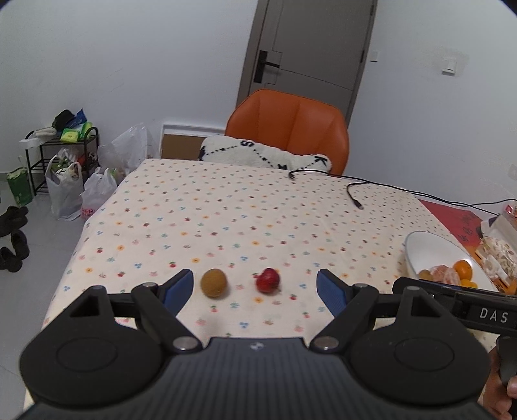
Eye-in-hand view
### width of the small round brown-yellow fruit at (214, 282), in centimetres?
Maybe 2.7 cm.

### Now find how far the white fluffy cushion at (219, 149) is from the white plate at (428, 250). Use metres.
Best guess: 0.714 m.

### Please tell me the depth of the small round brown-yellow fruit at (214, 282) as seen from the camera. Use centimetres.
About 21.3 cm from the camera.

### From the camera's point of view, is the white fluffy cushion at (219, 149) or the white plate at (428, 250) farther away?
It's the white fluffy cushion.

